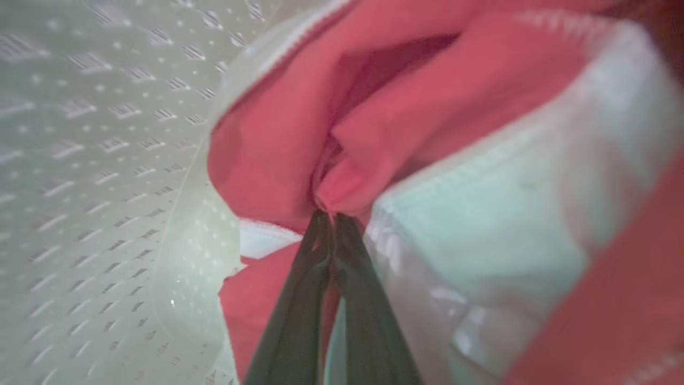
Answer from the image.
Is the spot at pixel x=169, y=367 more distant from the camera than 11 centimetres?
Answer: yes
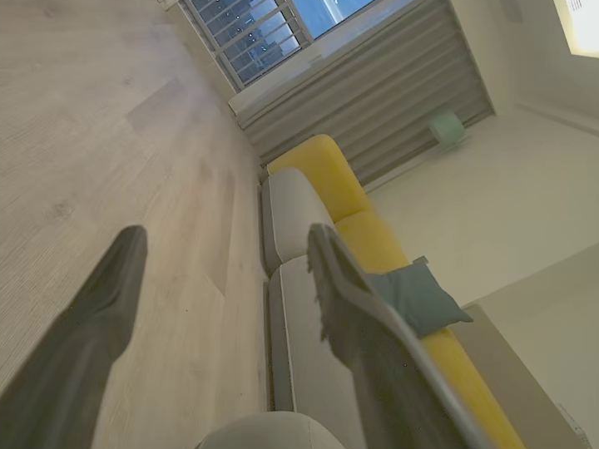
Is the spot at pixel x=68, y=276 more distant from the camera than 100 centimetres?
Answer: no
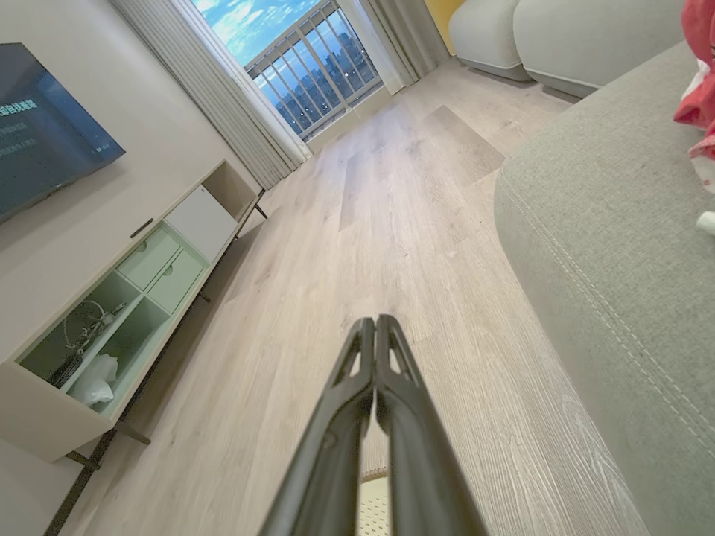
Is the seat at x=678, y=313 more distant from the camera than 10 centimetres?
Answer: yes
